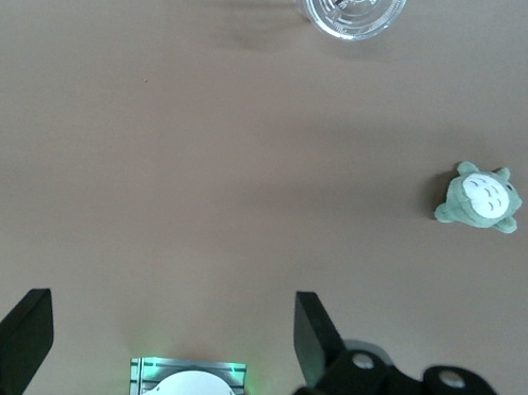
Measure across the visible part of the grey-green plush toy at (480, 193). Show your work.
True span ≈ 7.6 cm
Edge pixels: (475, 225), (485, 171)
Span in the image = sqrt((485 - 475)^2 + (225 - 171)^2) = 55 px
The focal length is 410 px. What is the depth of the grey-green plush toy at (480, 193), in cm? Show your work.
Depth = focal length * true span / span in the image = 410 * 7.6 / 55 = 56.7 cm
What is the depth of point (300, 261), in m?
0.638
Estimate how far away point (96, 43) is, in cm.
53.0
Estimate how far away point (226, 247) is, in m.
0.628
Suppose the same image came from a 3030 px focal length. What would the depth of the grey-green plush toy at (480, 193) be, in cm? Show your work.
Depth = focal length * true span / span in the image = 3030 * 7.6 / 55 = 418.7 cm
